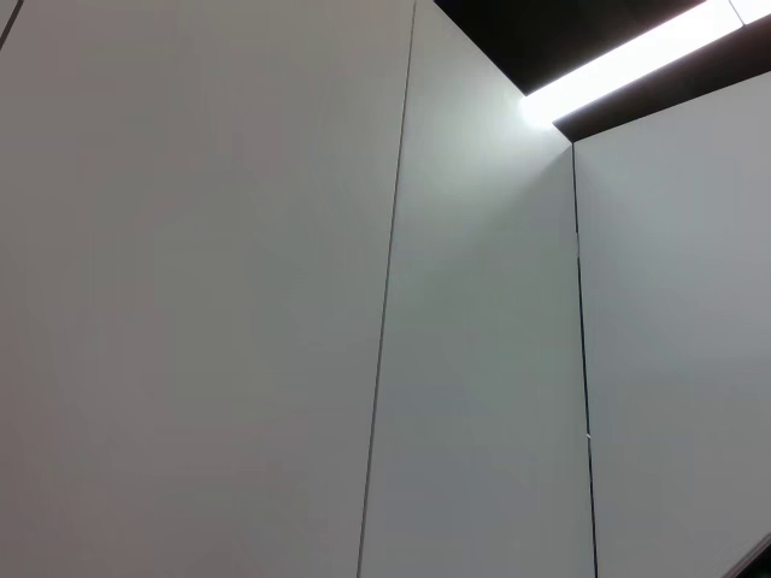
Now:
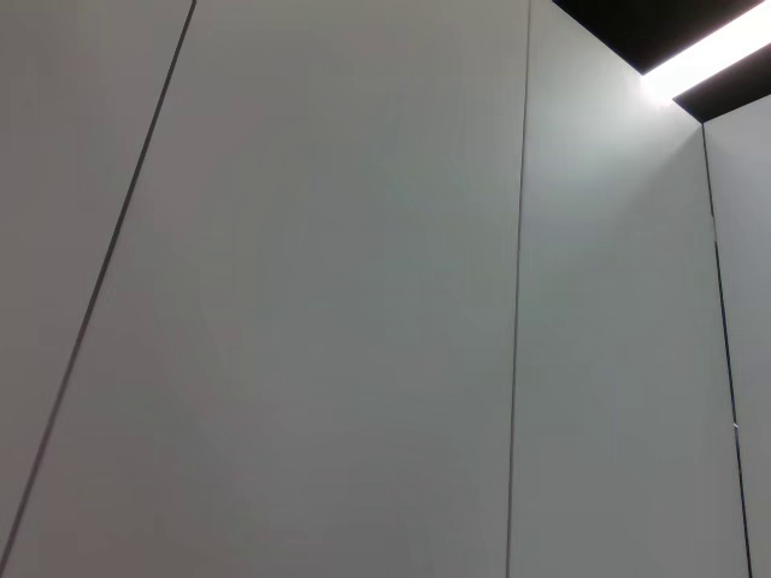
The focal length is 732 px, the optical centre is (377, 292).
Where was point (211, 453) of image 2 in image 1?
[26, 455]
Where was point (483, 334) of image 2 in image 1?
[348, 335]
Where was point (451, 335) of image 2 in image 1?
[314, 335]
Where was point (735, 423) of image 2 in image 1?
[588, 433]
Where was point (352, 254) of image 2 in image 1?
[211, 243]
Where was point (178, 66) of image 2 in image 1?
[21, 20]
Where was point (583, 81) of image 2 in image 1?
[463, 89]
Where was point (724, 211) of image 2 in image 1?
[589, 229]
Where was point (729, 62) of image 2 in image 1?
[602, 91]
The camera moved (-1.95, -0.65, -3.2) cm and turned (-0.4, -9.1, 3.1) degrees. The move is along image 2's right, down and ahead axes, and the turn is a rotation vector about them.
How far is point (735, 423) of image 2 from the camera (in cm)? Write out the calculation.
Match in image 1: (588, 433)
Lens distortion: small
Without the rotation = (588, 433) rotated by (0.4, 9.1, -3.1) degrees = (729, 421)
Parallax in x = 729 - 735 = -6 px, too small to triangulate
Estimated depth: about 97.0 cm
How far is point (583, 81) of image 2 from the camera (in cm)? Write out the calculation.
Match in image 1: (463, 89)
Lens distortion: small
Without the rotation = (463, 89) rotated by (0.4, 9.1, -3.1) degrees = (573, 69)
Parallax in y = 69 - 81 = -12 px
Pixels from centre = 69 - 292 = -223 px
Depth = (focal length * move down - pixels from centre * move ahead) / parallax = (732 * (-0.65) - (-223) * (-3.2)) / (-12) = (-475.8 - 713.6) / (-12) = -1189.4 / (-12) = 99.1 cm
